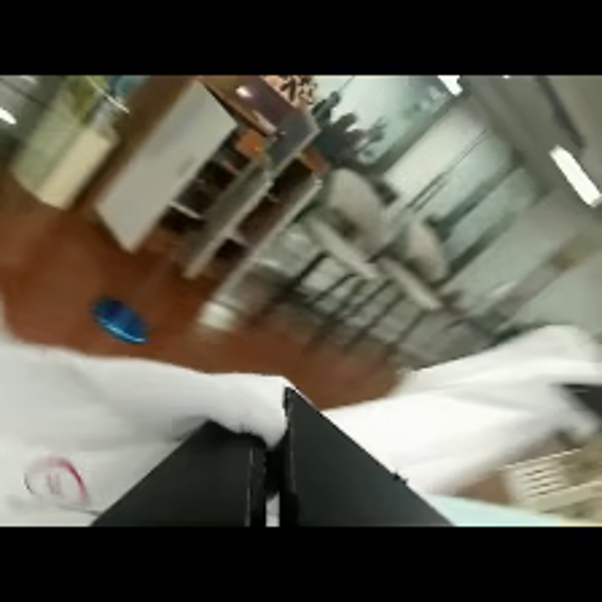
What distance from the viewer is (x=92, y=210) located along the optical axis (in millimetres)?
2535

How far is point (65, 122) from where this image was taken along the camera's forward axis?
2.314 metres
